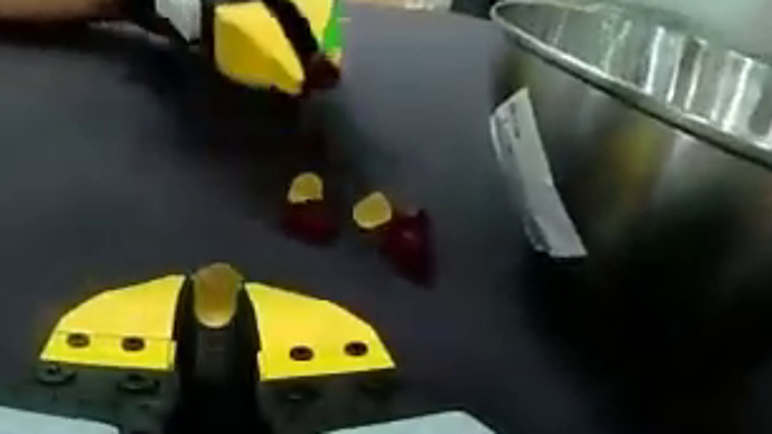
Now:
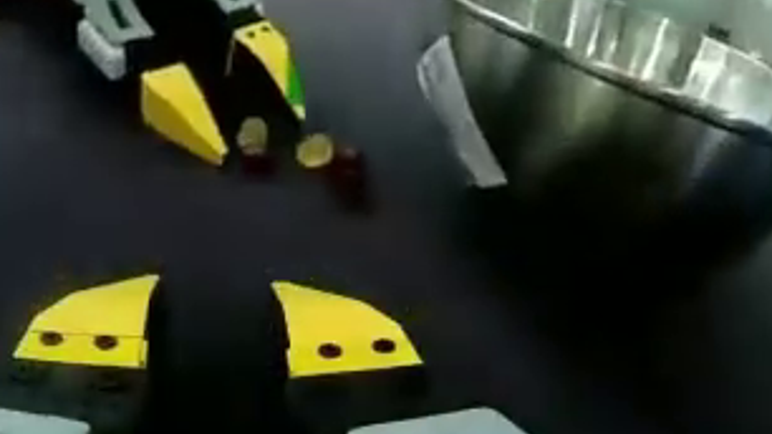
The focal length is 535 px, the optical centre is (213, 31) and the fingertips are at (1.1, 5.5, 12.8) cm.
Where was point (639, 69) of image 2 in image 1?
[721, 116]
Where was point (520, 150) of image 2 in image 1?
[599, 214]
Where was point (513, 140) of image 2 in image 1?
[591, 202]
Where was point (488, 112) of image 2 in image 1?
[565, 171]
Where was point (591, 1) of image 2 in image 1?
[671, 41]
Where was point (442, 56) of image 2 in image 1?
[521, 110]
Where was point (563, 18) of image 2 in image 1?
[642, 62]
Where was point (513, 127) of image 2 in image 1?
[591, 187]
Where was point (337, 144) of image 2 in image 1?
[397, 204]
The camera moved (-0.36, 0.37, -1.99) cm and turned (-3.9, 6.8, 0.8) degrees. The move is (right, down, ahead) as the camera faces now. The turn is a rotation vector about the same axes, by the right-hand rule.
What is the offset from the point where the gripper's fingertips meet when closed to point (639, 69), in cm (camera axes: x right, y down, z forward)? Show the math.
Match in image 1: (721, 116)
Lens distortion: too large to triangulate
Depth by eye ~ 19.8 cm
Right of the camera ~ 20.7 cm
Down from the camera ~ 1.8 cm
From the fingertips = (right, down, depth) - fingertips = (20.7, 1.8, 19.8) - (1.1, 5.5, 12.8) = (19.6, -3.7, 7.0) cm
Between the fingers? no
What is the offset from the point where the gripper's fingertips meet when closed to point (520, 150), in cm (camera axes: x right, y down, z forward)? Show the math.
Match in image 1: (599, 214)
Lens distortion: too large to triangulate
Depth by eye ~ 13.4 cm
Right of the camera ~ 8.9 cm
Down from the camera ~ 3.4 cm
From the fingertips = (right, down, depth) - fingertips = (8.9, 3.4, 13.4) - (1.1, 5.5, 12.8) = (7.8, -2.1, 0.6) cm
Between the fingers? no
